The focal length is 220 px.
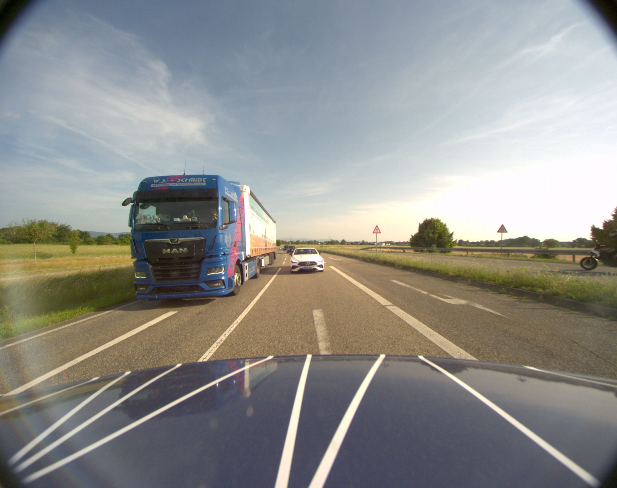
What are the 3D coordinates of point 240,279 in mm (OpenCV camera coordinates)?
(-2441, 1162, 7650)

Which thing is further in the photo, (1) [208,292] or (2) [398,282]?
(2) [398,282]

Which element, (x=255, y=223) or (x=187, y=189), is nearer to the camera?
(x=187, y=189)

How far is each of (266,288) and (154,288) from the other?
3.82 metres

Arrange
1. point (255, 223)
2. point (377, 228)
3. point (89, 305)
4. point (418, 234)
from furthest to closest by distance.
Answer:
point (418, 234) → point (377, 228) → point (255, 223) → point (89, 305)

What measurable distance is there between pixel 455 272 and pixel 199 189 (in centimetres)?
984

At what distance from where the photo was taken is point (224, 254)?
6013 mm

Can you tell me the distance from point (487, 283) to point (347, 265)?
32.0ft

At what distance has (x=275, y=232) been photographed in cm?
2086

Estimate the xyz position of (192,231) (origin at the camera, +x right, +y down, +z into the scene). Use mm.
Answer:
(-2977, -374, 5498)

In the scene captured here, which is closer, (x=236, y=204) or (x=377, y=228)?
(x=236, y=204)

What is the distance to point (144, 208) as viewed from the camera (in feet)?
18.5

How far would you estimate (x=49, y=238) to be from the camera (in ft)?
70.5

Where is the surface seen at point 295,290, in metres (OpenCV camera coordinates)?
(-0.52, 1.64, 8.03)

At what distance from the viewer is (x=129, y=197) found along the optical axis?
5618 millimetres

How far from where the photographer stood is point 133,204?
5644 mm

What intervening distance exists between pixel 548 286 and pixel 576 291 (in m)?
0.49

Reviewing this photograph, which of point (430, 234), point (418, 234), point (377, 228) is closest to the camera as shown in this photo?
point (377, 228)

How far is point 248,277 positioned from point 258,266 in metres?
2.21

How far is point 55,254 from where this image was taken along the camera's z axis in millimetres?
34800

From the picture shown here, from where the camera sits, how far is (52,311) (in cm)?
636

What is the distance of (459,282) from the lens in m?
7.91

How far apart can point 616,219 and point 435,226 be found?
15.6 m
